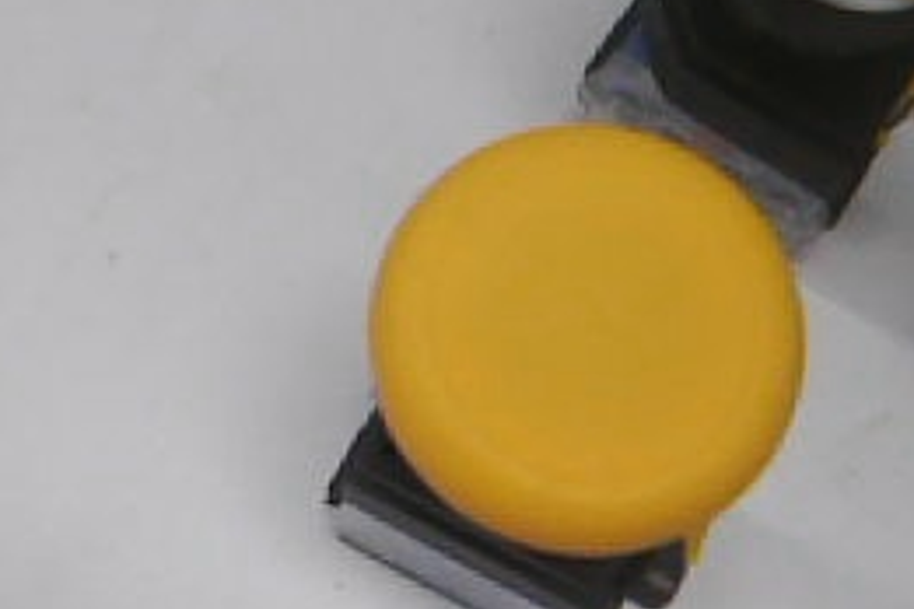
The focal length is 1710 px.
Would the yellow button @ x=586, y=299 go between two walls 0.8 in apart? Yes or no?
no
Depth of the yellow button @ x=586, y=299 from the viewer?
0.15 m
